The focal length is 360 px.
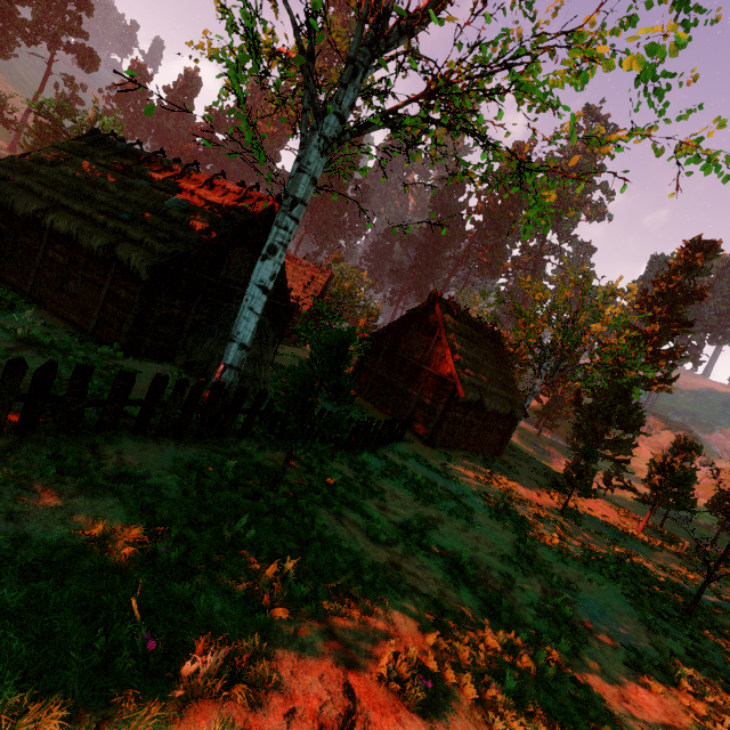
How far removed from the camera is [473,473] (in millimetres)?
18172

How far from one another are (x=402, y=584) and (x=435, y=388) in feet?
47.0

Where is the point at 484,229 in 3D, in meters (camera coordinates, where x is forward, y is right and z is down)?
(67.00, 21.88, -24.81)

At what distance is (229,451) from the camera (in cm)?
822

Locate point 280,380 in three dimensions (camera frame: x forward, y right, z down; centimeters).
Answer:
(757, -176, 32)

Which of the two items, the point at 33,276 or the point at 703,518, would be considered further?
the point at 703,518

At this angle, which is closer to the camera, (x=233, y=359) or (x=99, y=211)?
(x=233, y=359)

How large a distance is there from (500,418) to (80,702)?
2322 centimetres

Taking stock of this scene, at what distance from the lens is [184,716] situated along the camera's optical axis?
3039 mm

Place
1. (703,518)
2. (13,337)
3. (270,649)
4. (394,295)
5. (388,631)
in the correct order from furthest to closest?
(394,295)
(703,518)
(13,337)
(388,631)
(270,649)

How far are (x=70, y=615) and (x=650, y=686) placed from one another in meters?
10.5

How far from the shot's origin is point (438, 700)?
14.6ft

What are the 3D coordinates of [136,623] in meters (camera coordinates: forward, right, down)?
(3.36, -2.10, 2.38)

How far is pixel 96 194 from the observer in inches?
589

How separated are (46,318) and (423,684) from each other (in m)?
16.3

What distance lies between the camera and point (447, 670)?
492 cm

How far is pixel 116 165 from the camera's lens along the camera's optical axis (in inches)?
672

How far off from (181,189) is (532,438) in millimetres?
46409

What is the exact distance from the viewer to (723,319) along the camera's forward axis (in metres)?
73.6

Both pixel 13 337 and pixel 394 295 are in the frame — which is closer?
pixel 13 337

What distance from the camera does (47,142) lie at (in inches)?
1758

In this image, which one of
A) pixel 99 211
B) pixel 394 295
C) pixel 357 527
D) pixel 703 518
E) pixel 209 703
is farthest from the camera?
pixel 394 295

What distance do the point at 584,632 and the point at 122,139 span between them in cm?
2710
